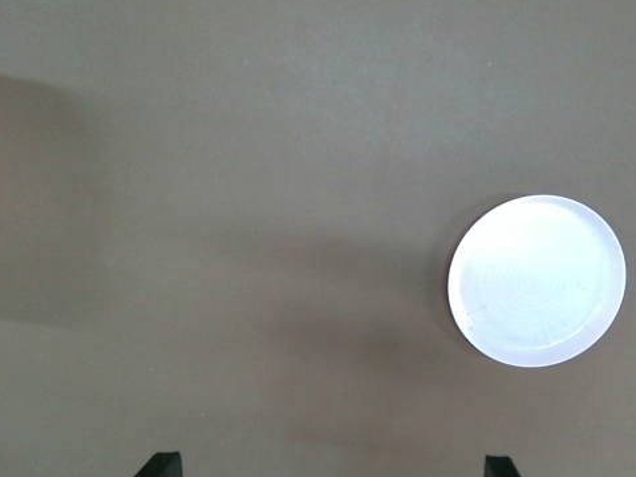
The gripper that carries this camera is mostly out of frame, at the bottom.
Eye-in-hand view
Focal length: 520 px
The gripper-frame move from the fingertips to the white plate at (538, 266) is 19.1 centimeters right, 3.1 centimeters up and 38.6 centimeters forward.
